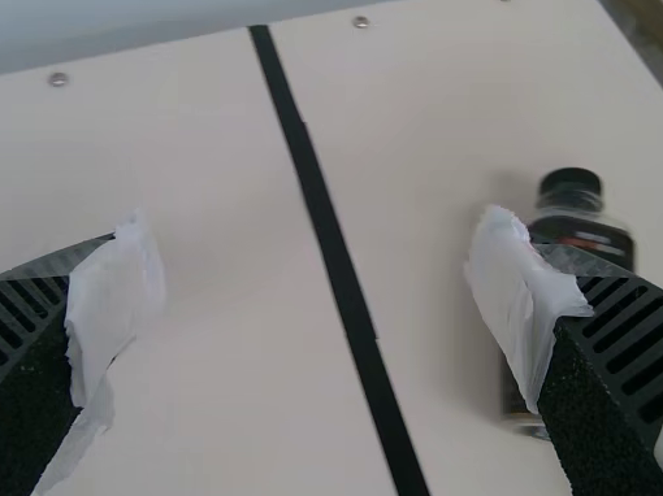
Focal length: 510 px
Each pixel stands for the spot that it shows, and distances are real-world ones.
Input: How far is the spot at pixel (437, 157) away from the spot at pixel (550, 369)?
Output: 318 millimetres
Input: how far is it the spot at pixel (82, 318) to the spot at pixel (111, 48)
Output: 458 millimetres
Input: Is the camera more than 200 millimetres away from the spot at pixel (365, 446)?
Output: yes
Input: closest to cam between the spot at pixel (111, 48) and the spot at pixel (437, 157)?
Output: the spot at pixel (437, 157)
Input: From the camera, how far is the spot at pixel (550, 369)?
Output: 85 millimetres
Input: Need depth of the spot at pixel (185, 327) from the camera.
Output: 326 millimetres
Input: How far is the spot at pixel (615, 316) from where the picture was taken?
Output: 80 millimetres
